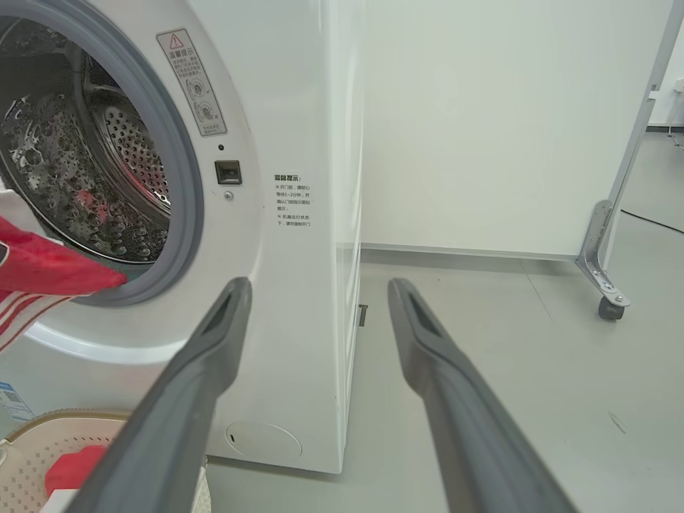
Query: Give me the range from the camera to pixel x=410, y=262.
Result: Roughly 106cm
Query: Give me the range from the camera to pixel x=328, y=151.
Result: Roughly 26cm
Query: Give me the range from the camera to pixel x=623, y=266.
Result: Roughly 105cm
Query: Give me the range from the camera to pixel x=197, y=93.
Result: Roughly 26cm
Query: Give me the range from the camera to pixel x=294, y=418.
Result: Roughly 43cm
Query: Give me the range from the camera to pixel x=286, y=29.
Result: Roughly 22cm
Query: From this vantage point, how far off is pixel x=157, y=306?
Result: Roughly 38cm
